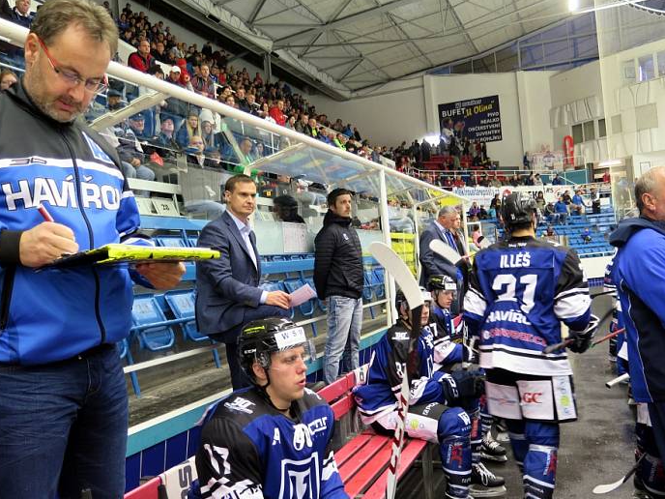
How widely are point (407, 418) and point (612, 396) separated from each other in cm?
309

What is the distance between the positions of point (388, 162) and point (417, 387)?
639 inches

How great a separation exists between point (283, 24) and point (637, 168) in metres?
10.7

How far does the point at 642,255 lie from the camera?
2402 millimetres

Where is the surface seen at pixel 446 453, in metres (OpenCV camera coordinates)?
(0.61, 1.10, 3.05)

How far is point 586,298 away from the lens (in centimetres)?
279

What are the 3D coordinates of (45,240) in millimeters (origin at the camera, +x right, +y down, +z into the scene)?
(-535, -17, 1037)

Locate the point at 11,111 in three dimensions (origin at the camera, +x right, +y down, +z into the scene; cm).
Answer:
(-69, -30, 119)

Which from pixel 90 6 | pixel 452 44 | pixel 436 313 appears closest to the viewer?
pixel 90 6

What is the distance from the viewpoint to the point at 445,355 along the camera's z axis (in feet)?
12.7

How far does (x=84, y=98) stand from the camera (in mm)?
1233

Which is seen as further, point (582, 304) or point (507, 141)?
point (507, 141)

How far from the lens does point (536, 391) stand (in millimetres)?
2807

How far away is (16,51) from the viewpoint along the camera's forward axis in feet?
6.71

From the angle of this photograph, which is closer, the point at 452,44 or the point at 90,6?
the point at 90,6

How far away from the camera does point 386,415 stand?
3267 millimetres

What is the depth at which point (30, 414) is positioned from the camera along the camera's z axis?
1115mm

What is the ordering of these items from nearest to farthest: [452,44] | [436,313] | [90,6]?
[90,6] → [436,313] → [452,44]

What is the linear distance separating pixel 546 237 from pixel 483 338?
12.6 m

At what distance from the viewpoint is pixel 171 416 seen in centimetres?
285

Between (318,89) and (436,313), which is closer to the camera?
(436,313)

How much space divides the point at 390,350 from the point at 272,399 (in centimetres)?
134

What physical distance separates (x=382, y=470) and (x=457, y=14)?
18983 mm
